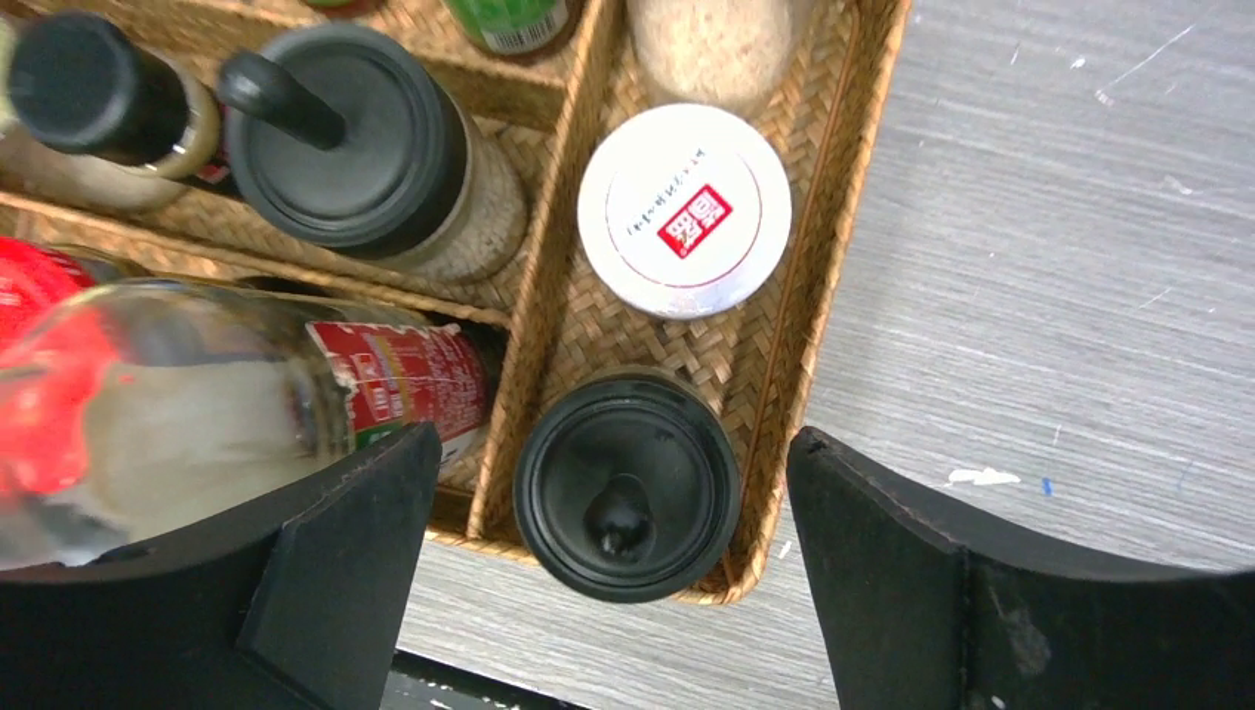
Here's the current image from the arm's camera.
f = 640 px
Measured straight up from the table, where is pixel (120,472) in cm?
approx. 18.5 cm
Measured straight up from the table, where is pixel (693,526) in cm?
approx. 11.3 cm
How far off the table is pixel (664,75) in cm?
approx. 3.9 cm
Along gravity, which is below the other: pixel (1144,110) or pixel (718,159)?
pixel (1144,110)
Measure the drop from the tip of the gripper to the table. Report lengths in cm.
approx. 13.5 cm
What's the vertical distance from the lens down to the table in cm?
approx. 28.3 cm
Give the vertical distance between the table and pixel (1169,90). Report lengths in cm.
approx. 0.0 cm
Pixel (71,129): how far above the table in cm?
approx. 10.9 cm
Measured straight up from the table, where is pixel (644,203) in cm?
approx. 9.8 cm
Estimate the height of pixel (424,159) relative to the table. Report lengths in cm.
approx. 11.1 cm
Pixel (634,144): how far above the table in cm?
approx. 9.8 cm
